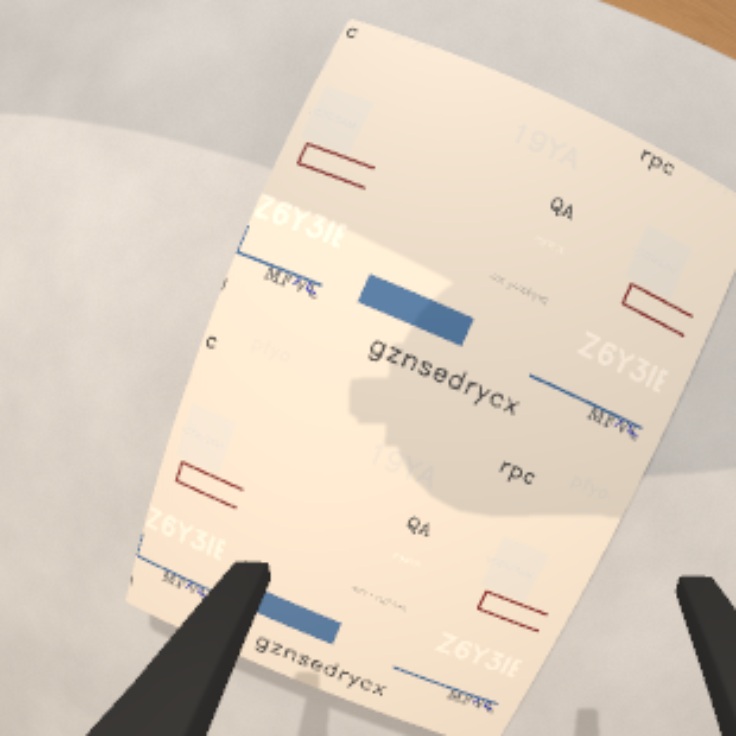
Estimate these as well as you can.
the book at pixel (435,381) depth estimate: 7 inches
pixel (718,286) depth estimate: 6 inches
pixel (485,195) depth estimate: 7 inches
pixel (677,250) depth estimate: 7 inches
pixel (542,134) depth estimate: 7 inches
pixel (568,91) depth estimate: 7 inches
